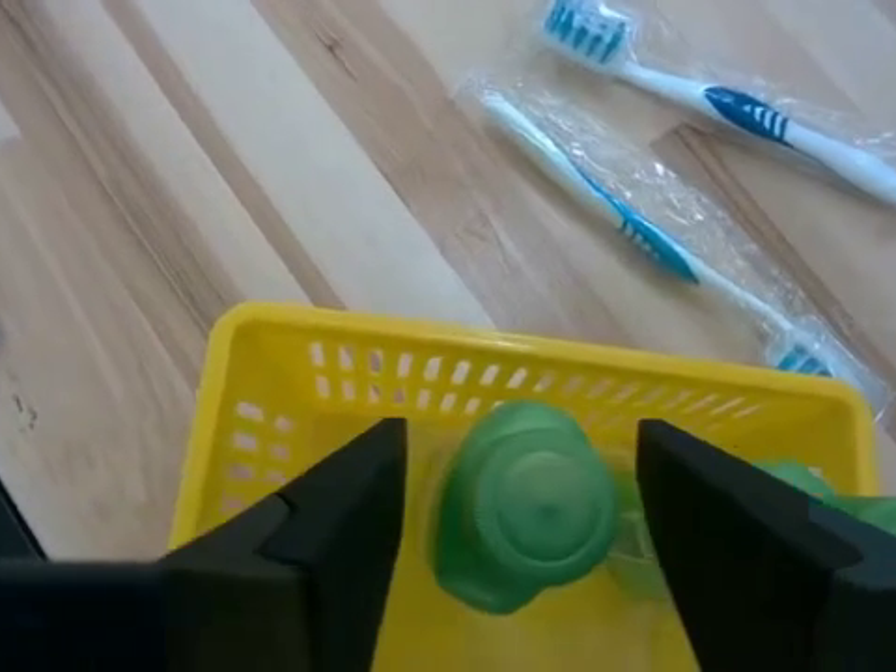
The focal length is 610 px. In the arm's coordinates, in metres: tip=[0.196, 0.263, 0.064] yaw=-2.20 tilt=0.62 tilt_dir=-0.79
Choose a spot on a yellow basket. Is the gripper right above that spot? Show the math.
Yellow basket: at (297, 381)
Going straight down, the gripper lands at: (472, 465)
Error right in the image ~ -0.050 m
Error up in the image ~ 0.021 m
Image right, in the arm's axes = (cos(yaw), sin(yaw)) = (cos(-2.20), sin(-2.20)) = (-0.589, -0.808)
Image up, in the arm's axes = (-sin(yaw), cos(yaw)) = (0.808, -0.589)
Move = error right * image right + error up * image up = -0.050 * (-0.589, -0.808) + 0.021 * (0.808, -0.589) = (0.046, 0.028) m
Target = tip + move = (0.196, 0.263) + (0.046, 0.028) = (0.242, 0.291) m
Length of the move = sqrt(0.046**2 + 0.028**2) = 0.054 m
Lined up (within 0.02 m)? 0.054 >= 0.02, so no
